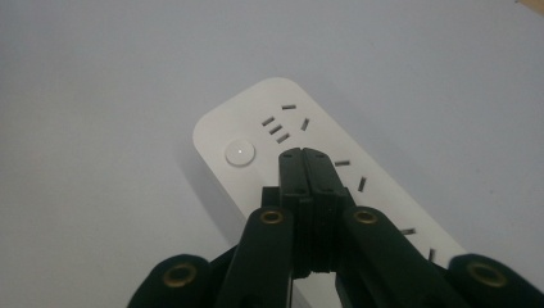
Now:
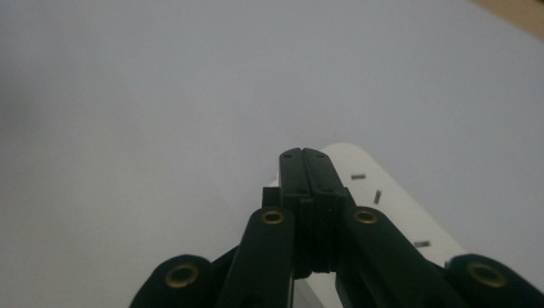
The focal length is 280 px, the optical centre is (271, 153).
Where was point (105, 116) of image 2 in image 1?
[55, 66]
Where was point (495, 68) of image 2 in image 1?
[444, 13]
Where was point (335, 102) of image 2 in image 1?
[284, 48]
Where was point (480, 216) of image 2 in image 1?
[413, 147]
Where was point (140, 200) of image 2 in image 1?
[89, 143]
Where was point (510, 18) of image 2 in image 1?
out of view
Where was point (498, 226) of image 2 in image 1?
[428, 155]
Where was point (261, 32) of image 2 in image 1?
out of view
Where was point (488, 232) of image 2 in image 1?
[418, 161]
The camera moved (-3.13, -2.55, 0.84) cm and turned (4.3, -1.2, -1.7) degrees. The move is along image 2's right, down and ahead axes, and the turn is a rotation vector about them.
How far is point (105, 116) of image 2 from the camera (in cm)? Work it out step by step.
In image 1: (55, 66)
Lens distortion: small
With the camera's turn undone = (55, 66) rotated by (-4.3, 1.2, 1.7) degrees = (71, 84)
Parallax in x = 71 - 105 = -34 px
Pixels from centre = 71 - 271 = -200 px
Depth = (focal length * move right - pixels from centre * move ahead) / parallax = (280 * (-3.13) - (-200) * 0.84) / (-34) = (-876.4 - (-168)) / (-34) = -708.4 / (-34) = 20.8 cm
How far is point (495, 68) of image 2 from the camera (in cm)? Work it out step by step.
In image 1: (444, 13)
Lens distortion: small
With the camera's turn undone = (444, 13) rotated by (-4.3, 1.2, 1.7) degrees = (450, 42)
Parallax in x = 450 - 495 = -45 px
Pixels from centre = 450 - 271 = 179 px
Depth = (focal length * move right - pixels from centre * move ahead) / parallax = (280 * (-3.13) - 179 * 0.84) / (-45) = (-876.4 - 150.36) / (-45) = -1026.76 / (-45) = 22.8 cm
